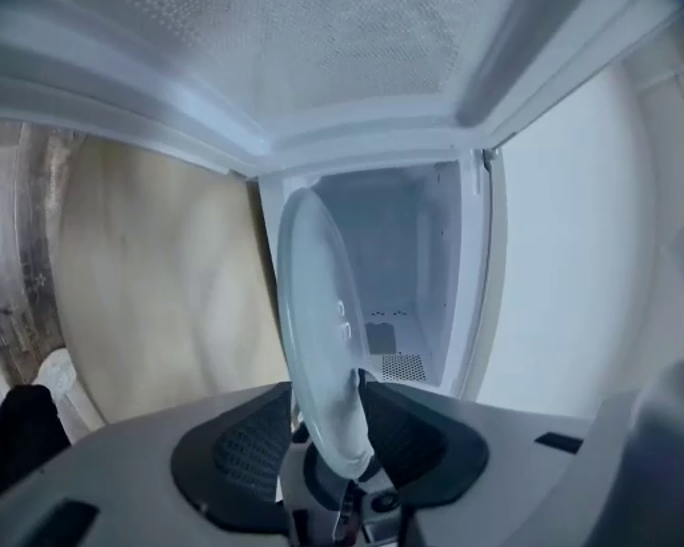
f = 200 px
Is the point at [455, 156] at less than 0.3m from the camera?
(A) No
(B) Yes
(B)

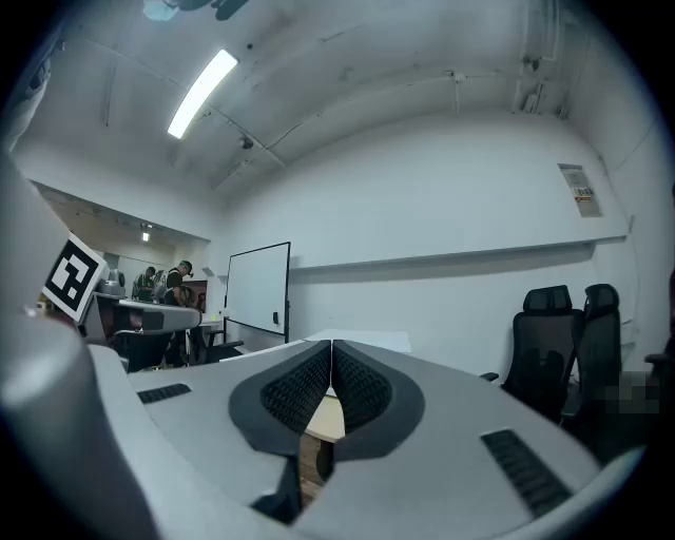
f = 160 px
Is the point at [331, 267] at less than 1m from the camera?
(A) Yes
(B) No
(B)

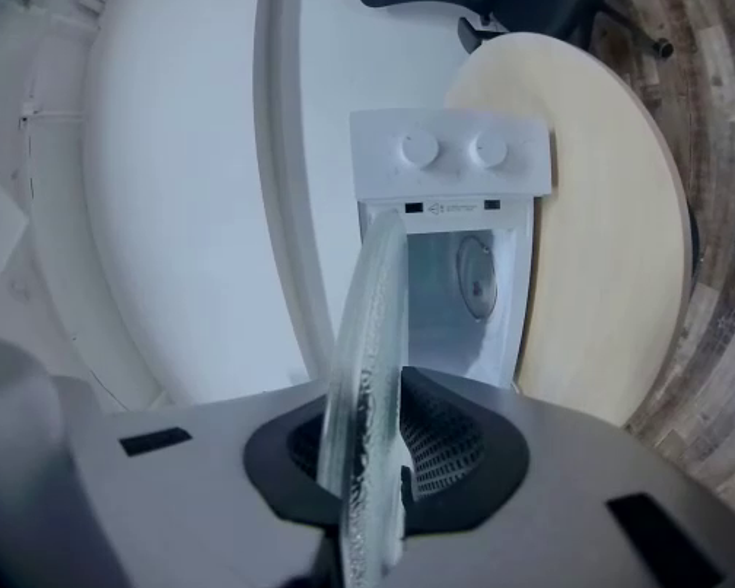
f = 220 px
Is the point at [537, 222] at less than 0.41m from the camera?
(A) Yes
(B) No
(A)

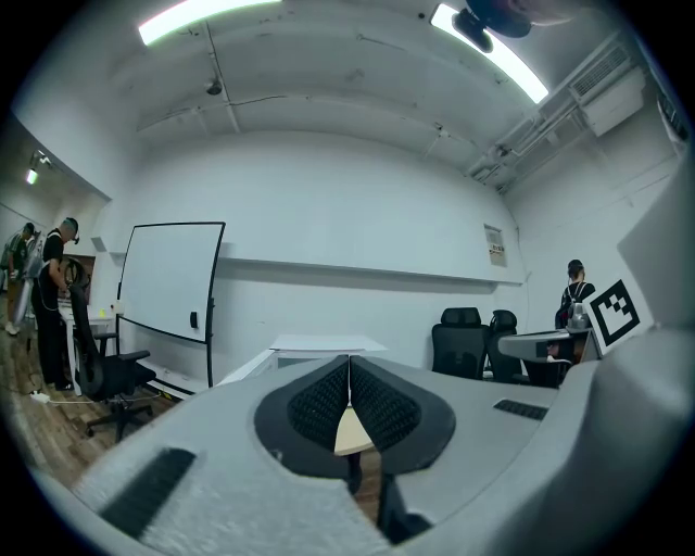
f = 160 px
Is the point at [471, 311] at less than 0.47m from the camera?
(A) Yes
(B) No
(B)

